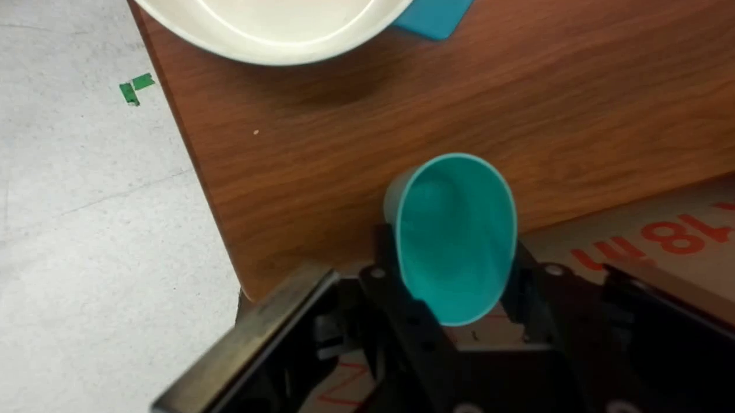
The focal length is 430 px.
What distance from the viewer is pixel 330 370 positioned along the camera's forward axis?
0.120 metres

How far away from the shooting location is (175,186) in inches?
36.66

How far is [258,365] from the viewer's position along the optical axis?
89 mm

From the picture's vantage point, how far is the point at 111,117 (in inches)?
34.80

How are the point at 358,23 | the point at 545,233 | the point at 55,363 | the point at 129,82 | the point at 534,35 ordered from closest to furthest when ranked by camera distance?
the point at 358,23, the point at 534,35, the point at 545,233, the point at 129,82, the point at 55,363

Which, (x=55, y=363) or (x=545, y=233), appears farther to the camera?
(x=55, y=363)

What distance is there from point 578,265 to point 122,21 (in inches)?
36.68

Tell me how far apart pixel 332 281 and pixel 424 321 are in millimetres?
33

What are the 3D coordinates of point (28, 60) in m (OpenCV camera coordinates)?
(-0.663, -0.287, 0.842)

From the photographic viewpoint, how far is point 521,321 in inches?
5.38

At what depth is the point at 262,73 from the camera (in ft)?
0.690

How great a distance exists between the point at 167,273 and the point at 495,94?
943mm

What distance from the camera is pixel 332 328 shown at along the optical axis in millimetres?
115

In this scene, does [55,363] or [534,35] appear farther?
[55,363]

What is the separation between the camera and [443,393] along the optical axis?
73mm

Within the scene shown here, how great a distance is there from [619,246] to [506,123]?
10.4 centimetres

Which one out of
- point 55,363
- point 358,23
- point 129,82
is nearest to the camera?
point 358,23

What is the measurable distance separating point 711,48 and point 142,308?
3.574ft

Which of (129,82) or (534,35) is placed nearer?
(534,35)

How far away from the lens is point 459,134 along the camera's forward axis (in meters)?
0.227

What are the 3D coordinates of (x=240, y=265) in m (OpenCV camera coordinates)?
(-0.070, 0.032, 0.236)

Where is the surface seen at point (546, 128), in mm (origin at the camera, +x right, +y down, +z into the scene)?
(96, -42, 230)

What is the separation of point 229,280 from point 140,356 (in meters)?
0.291
